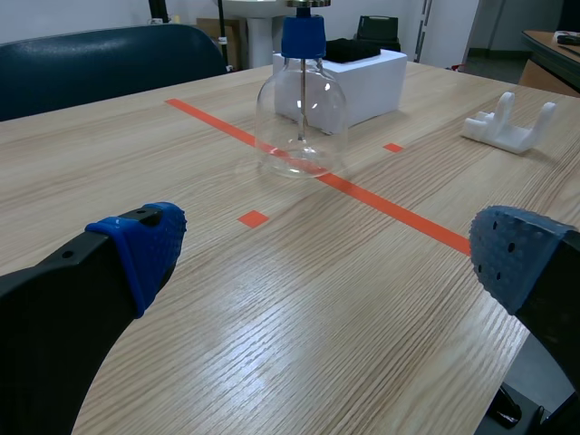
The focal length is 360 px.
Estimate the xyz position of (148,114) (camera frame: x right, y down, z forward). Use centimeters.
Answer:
(-20.4, -15.4, 50.0)

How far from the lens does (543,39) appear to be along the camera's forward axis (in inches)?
50.33

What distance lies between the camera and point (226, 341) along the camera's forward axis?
0.695 feet

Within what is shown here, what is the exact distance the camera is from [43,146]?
0.411 meters

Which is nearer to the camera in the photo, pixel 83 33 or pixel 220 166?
pixel 220 166

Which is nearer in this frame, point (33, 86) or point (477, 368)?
point (477, 368)

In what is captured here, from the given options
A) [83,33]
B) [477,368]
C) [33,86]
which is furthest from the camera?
[83,33]

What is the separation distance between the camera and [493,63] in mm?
3495

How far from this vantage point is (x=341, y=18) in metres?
2.526

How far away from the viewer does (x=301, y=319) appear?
0.226 metres

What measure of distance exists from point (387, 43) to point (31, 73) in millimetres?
2274

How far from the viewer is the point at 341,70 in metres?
0.425

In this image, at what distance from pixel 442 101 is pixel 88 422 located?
2.036 feet

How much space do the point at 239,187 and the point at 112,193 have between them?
120 mm

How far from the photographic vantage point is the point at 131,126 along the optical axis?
0.462 m

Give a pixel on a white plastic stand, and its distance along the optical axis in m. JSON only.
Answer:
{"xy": [504, 124], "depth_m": 0.433}

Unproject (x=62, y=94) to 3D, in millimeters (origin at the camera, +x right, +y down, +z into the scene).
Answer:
(-363, -203, 553)

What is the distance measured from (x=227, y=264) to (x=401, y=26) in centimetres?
298.8
